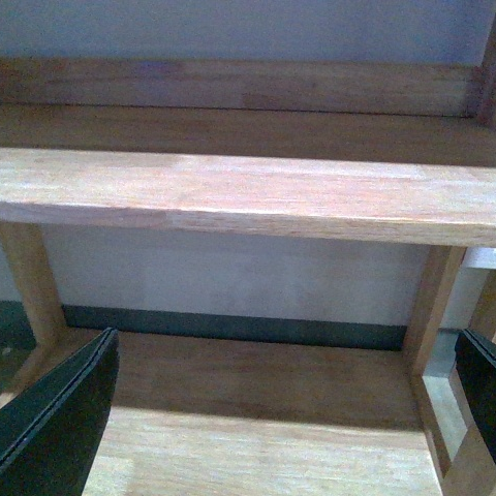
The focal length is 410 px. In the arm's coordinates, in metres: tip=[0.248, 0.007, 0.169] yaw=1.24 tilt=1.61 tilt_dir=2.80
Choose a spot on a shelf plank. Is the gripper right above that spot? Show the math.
Shelf plank: pixel (251, 191)
Where the gripper would land: (278, 475)
Offset right in the picture ~ -0.008 m
Offset up in the picture ~ 0.207 m
Picture right, in the arm's axes = (cos(yaw), sin(yaw)) = (cos(1.24), sin(1.24)) = (0.325, 0.946)
Picture up, in the arm's axes = (-sin(yaw), cos(yaw)) = (-0.946, 0.325)
Move = offset right * picture right + offset up * picture up = -0.008 * (0.325, 0.946) + 0.207 * (-0.946, 0.325) = (-0.198, 0.060) m
Target = tip + move = (0.248, 0.007) + (-0.198, 0.060) = (0.050, 0.067) m
Distance to move = sqrt((-0.198)**2 + 0.060**2) = 0.207 m
Lined up (within 0.02 m)? 0.207 >= 0.02, so no
